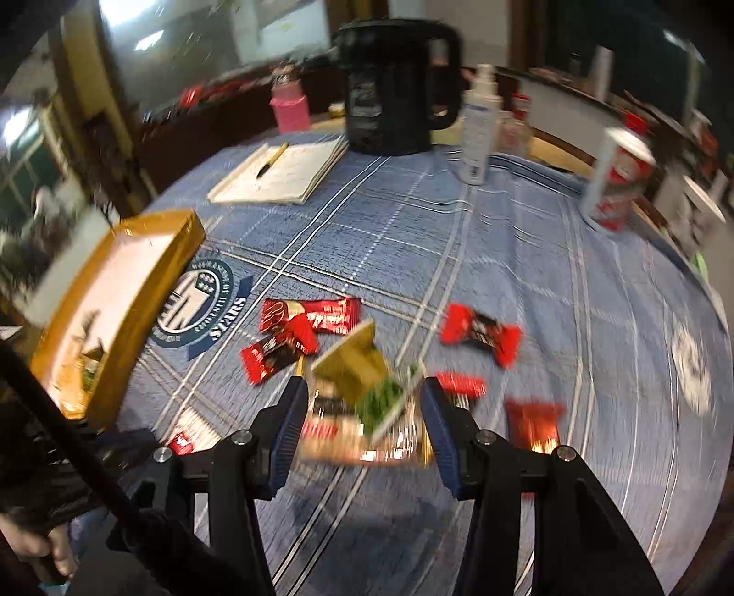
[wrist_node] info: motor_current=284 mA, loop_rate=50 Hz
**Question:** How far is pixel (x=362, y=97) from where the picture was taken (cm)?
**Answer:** 33.2

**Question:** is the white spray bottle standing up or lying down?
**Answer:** standing upright

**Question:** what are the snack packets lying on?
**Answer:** they're on a table covered with a blue cloth that has white lines on it.

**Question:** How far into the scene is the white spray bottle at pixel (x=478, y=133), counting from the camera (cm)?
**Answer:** 28.2

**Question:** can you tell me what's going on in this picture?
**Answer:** a black two-fingered gripper is over a table with a blue cloth, with small snack packets around it and a black kettle, some bottles and a notepad further back.

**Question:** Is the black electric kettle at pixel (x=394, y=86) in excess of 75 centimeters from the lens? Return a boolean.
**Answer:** False

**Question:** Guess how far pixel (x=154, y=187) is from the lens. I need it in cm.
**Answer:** 100.7

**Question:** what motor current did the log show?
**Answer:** the log showed a motor current of 284 mA.

